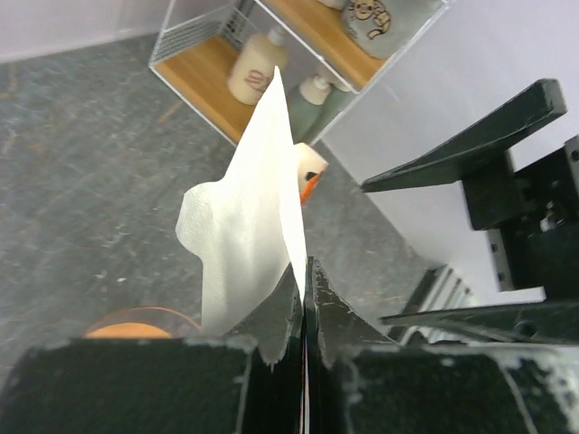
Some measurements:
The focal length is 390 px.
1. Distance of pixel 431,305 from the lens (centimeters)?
about 78.8 centimeters
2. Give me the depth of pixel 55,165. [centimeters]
about 54.6 centimeters
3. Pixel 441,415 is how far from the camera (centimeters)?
about 2.9 centimeters
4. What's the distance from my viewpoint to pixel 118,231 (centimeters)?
about 54.9 centimeters
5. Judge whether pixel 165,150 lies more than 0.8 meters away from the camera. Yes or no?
no
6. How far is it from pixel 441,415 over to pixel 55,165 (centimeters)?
about 61.9 centimeters
